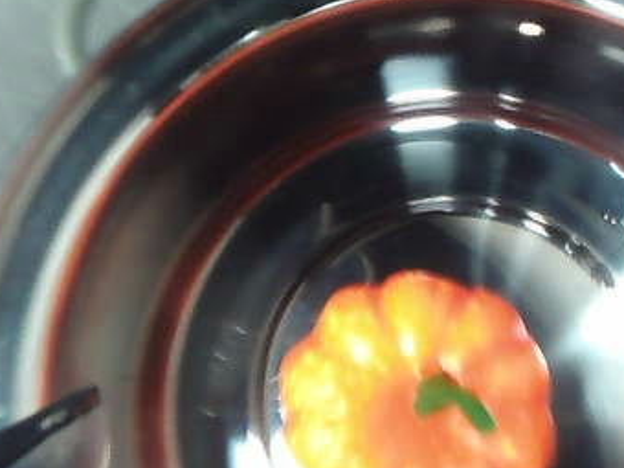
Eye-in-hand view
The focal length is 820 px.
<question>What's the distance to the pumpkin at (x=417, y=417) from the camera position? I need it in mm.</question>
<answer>226 mm</answer>
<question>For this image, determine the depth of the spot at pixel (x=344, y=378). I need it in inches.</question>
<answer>9.2 in</answer>
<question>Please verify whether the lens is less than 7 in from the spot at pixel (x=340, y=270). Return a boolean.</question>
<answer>false</answer>
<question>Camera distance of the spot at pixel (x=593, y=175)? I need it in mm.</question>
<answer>262 mm</answer>
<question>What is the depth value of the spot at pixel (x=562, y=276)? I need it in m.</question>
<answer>0.283 m</answer>
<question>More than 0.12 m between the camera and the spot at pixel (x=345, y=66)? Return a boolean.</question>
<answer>true</answer>
